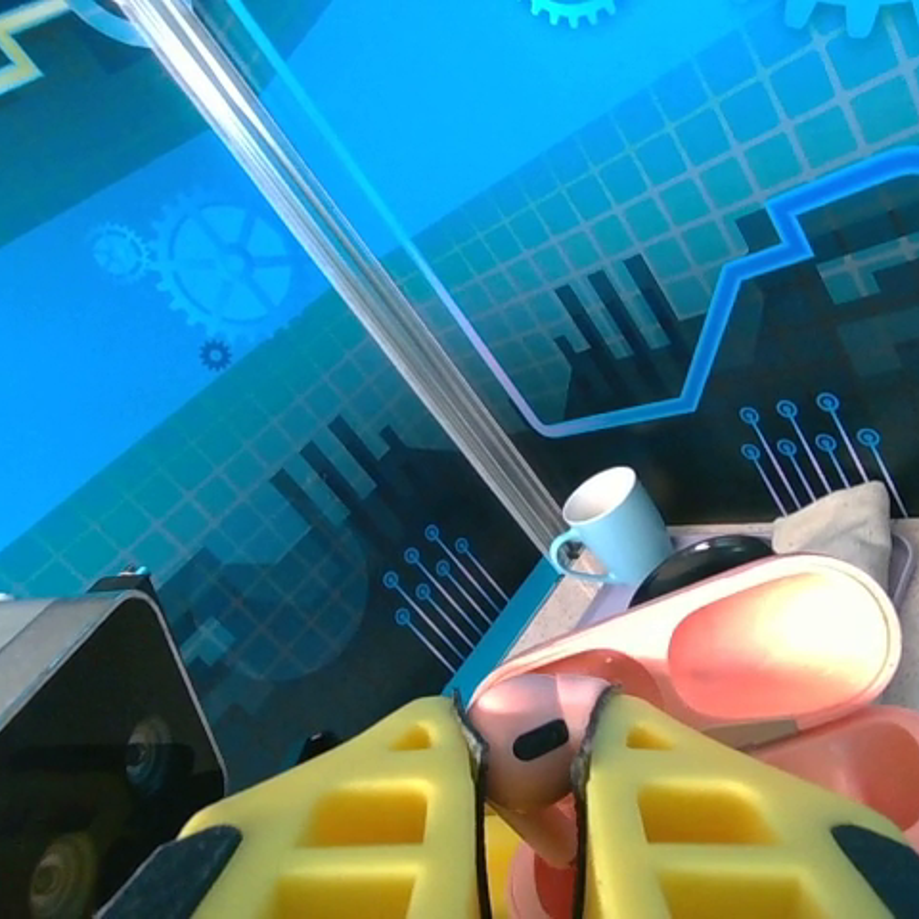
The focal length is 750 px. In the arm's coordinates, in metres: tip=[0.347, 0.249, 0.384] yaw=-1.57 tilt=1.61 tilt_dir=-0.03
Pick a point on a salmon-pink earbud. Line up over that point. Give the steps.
Salmon-pink earbud: at (525, 757)
Where the gripper would land: (532, 745)
Offset right in the picture ≈ 0.003 m
Offset up in the picture ≈ -0.009 m
Picture right, in the arm's axes = (cos(yaw), sin(yaw)) = (cos(-1.57), sin(-1.57)) = (0.001, -1.000)
Picture up, in the arm's axes = (-sin(yaw), cos(yaw)) = (1.000, 0.001)
Move = offset right · picture right + offset up · picture up = 0.003 · (0.001, -1.000) + (-0.009) · (1.000, 0.001) = (-0.009, -0.003) m
Target = tip + move = (0.347, 0.249) + (-0.009, -0.003) = (0.338, 0.246) m
Length of the move = √((-0.009)² + (-0.003)²) = 0.009 m
Lined up already (within 0.02 m)? 0.009 < 0.02, so yes
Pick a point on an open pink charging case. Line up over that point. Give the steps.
Open pink charging case: at (806, 669)
Where the gripper would land: (532, 745)
Offset right in the picture ≈ 0.033 m
Offset up in the picture ≈ 0.008 m
Picture right, in the arm's axes = (cos(yaw), sin(yaw)) = (cos(-1.57), sin(-1.57)) = (0.001, -1.000)
Picture up, in the arm's axes = (-sin(yaw), cos(yaw)) = (1.000, 0.001)
Move = offset right · picture right + offset up · picture up = 0.033 · (0.001, -1.000) + 0.008 · (1.000, 0.001) = (0.008, -0.033) m
Target = tip + move = (0.347, 0.249) + (0.008, -0.033) = (0.355, 0.216) m
Length of the move = √(0.008² + (-0.033)²) = 0.034 m
Lined up already (within 0.02 m)? 0.034 ≥ 0.02, so no
